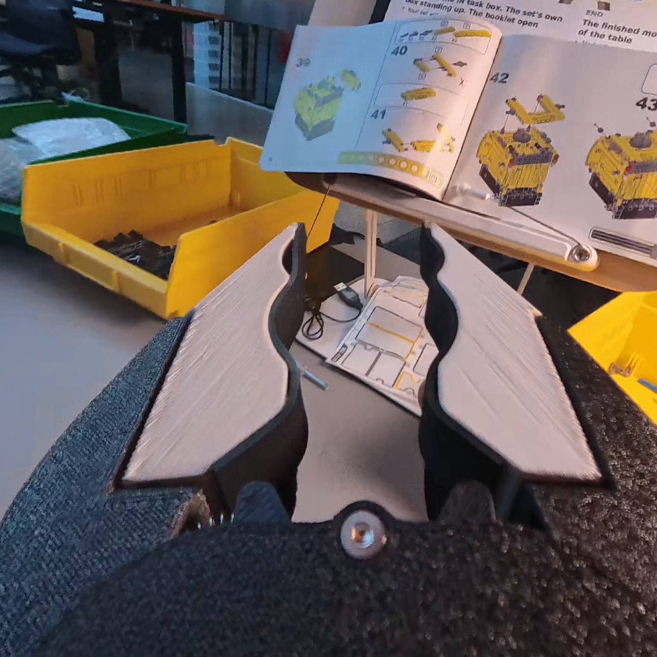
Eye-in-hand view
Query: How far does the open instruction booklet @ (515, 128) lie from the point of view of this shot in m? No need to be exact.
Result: 0.26 meters
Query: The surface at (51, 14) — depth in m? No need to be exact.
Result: 2.79 meters
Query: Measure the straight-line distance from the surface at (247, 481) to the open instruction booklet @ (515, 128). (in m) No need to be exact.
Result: 0.29 meters
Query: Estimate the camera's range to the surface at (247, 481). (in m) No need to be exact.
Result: 0.07 meters
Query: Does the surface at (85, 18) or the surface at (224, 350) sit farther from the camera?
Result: the surface at (85, 18)
